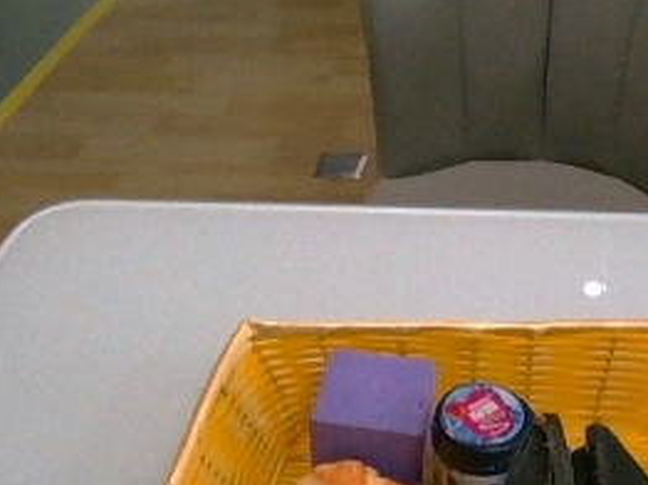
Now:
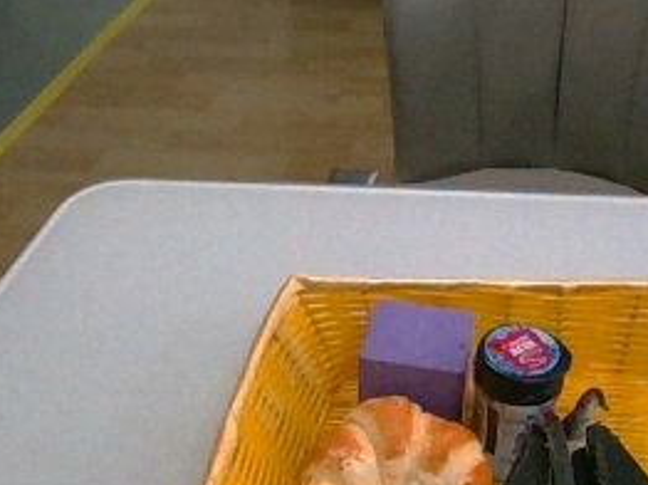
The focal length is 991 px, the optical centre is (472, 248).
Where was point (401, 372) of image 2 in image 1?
[355, 434]
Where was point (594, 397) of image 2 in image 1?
hidden
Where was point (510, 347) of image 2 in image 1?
[470, 411]
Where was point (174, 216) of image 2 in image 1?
[134, 238]
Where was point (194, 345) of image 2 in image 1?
[148, 386]
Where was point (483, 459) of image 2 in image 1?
out of view
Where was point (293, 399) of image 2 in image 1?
[242, 459]
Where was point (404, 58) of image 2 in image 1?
[381, 54]
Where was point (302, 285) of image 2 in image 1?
[255, 331]
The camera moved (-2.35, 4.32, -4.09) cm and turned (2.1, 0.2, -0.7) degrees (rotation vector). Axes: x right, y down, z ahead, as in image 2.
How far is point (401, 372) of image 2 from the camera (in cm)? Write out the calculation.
Match in image 1: (355, 434)
Lens distortion: small
Without the rotation = (355, 434) rotated by (-2.1, -0.2, 0.7) degrees = (348, 470)
Disparity in y = 470 - 372 = 98 px
Pixels from centre = 470 - 248 = 222 px
Depth = (focal length × move down - pixels from centre × move ahead) / disparity = (991 × 4.32 - 222 × (-4.09)) / 98 = (4281.12 - (-907.98)) / 98 = 5189.1 / 98 = 53.0 cm
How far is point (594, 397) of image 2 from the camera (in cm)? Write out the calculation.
Match in image 1: hidden, so can't triangulate
Depth by eye ≈ 54.0 cm
